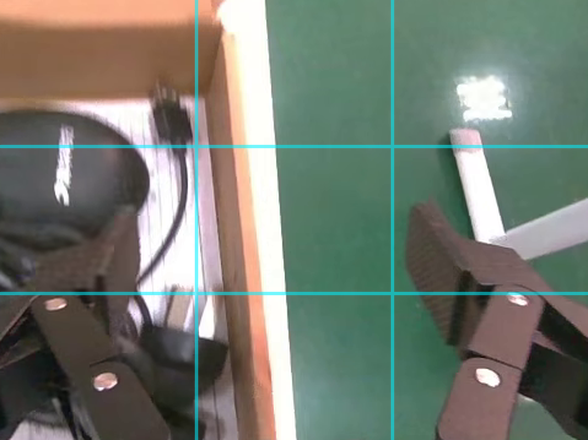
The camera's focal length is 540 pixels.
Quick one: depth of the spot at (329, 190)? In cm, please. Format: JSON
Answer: {"answer_cm": 92.2}
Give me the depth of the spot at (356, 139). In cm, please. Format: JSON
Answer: {"answer_cm": 95.5}
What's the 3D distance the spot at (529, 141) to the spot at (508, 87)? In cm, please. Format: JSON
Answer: {"answer_cm": 11.3}
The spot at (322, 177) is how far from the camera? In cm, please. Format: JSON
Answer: {"answer_cm": 92.3}
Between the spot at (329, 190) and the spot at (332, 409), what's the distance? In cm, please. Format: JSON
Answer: {"answer_cm": 35.2}
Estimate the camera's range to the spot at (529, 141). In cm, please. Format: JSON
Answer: {"answer_cm": 104.9}
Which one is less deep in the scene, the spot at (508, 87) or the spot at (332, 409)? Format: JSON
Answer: {"answer": "spot at (332, 409)"}
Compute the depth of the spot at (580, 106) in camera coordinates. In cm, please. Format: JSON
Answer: {"answer_cm": 109.8}
